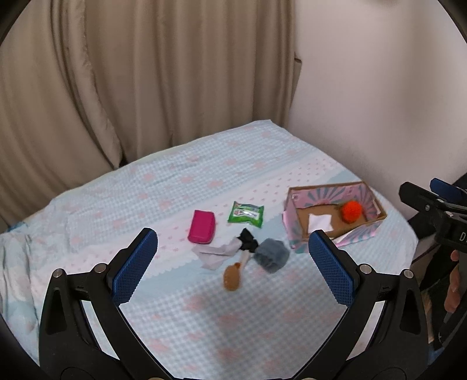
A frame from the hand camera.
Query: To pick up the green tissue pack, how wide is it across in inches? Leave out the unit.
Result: 2.3
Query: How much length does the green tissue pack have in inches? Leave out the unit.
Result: 3.9
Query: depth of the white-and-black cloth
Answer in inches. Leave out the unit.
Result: 18.4
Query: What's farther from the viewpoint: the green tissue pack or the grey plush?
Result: green tissue pack
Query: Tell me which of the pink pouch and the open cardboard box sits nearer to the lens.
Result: open cardboard box
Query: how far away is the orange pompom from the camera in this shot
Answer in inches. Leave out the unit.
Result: 18.6
